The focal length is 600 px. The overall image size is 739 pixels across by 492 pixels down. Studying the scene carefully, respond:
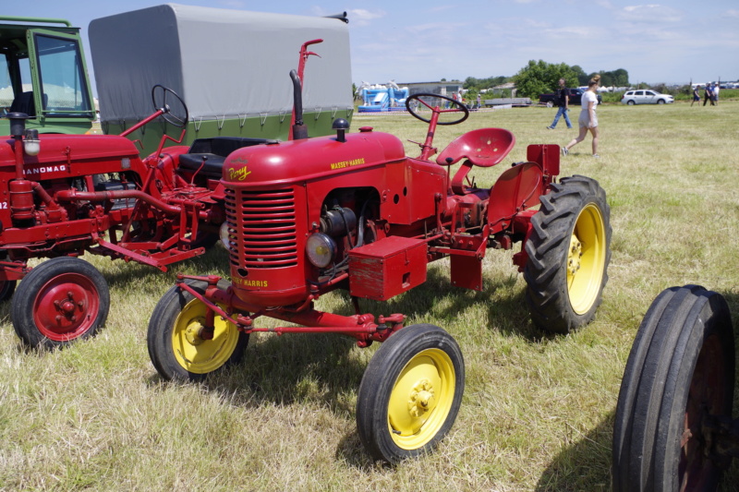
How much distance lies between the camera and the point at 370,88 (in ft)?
173

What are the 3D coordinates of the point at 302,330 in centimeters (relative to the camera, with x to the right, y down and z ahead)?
(-31, 38, 273)

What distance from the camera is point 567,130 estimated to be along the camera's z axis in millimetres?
19656

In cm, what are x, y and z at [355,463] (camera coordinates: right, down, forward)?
(-6, 93, 255)

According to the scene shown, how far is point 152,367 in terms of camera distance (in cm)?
344

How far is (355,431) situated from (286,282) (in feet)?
2.51

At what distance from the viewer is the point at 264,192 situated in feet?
8.54

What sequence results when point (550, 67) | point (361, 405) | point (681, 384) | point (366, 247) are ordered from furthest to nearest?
point (550, 67)
point (366, 247)
point (361, 405)
point (681, 384)

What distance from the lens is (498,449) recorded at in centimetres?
261

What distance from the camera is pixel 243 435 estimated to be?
8.95 feet

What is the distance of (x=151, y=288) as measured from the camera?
491cm

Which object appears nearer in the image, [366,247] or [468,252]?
[366,247]

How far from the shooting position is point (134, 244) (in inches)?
184

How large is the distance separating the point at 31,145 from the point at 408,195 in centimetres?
255

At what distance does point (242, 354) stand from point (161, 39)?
19.3 ft

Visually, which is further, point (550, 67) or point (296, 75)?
point (550, 67)

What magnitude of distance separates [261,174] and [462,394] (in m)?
1.35

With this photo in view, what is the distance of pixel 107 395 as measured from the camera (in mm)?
3127

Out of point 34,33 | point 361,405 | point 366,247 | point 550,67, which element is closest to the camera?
point 361,405

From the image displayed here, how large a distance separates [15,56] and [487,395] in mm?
6353

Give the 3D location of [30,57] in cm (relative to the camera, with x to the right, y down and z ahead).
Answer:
(-332, -185, 587)

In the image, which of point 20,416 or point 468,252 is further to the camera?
point 468,252

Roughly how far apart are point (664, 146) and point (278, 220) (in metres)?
13.0
